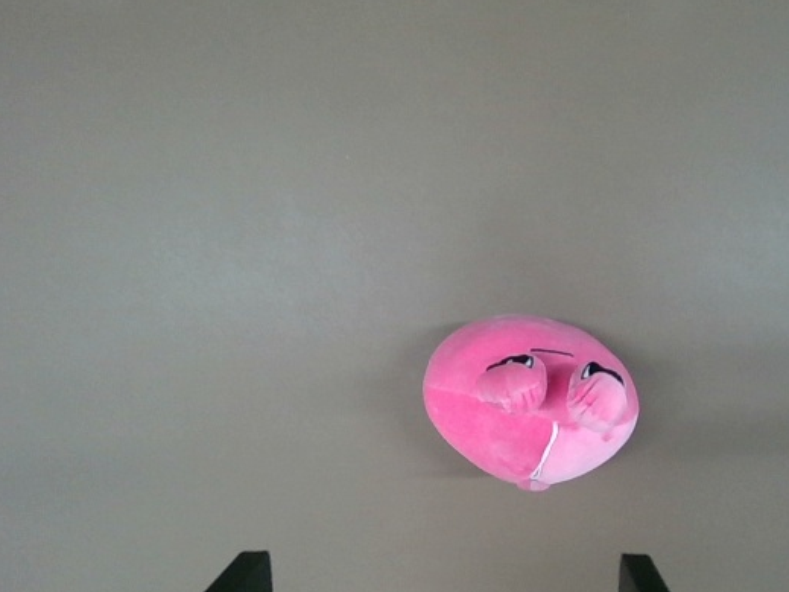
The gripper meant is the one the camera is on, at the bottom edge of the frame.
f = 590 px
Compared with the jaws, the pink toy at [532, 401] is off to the right.
